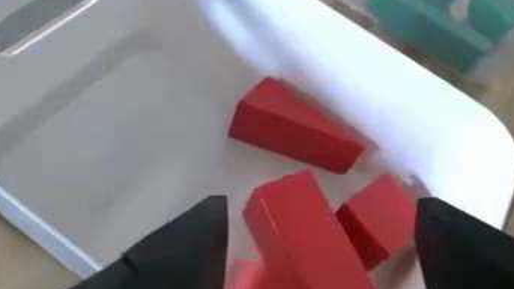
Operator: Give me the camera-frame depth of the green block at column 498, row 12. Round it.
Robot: 30 centimeters
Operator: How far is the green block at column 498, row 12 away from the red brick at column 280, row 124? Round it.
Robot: 16 centimeters
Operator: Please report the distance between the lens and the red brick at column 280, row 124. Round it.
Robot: 24 centimeters
